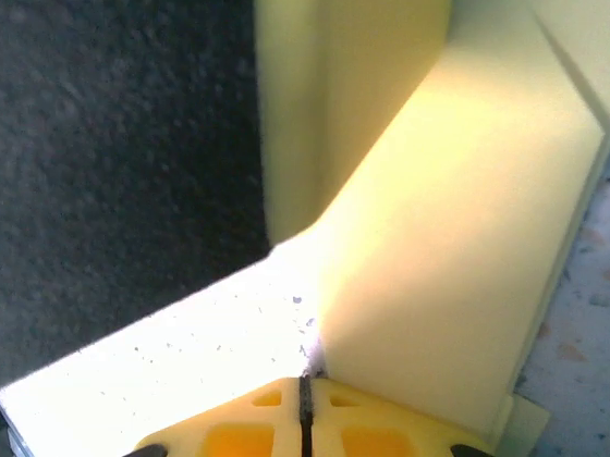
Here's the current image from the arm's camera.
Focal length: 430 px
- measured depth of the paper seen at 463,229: 6.4 cm
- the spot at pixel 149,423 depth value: 15.1 cm
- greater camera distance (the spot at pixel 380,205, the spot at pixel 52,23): the spot at pixel 380,205
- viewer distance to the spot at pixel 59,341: 3.5 cm
